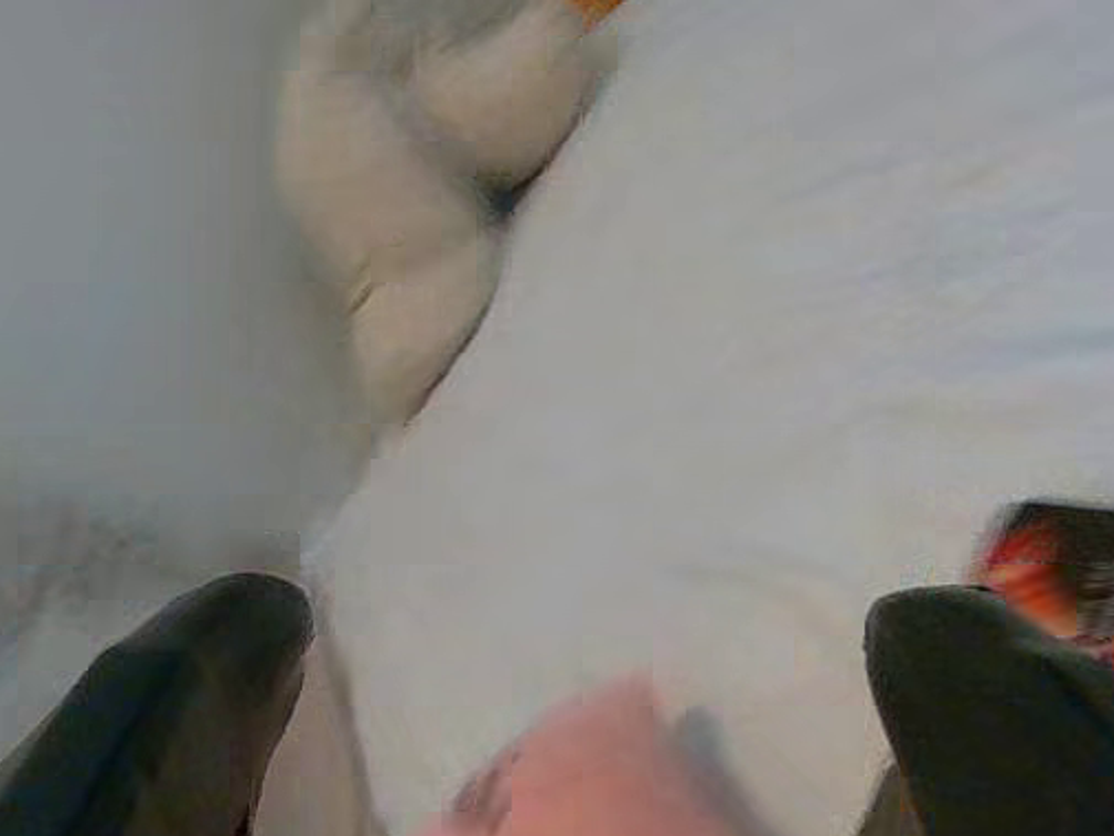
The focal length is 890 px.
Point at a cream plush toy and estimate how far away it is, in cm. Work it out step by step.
Position in the image: (420, 104)
Edges: (278, 115), (494, 220)
Size in the image = √((494 - 278)² + (220 - 115)²) = 240 px
Actual size ≈ 24.1 cm
Depth = focal length × actual size / size in the image = 890 × 24.1 / 240 = 89.4 cm
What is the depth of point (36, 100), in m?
0.824
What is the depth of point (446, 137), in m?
0.929
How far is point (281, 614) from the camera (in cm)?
9.8
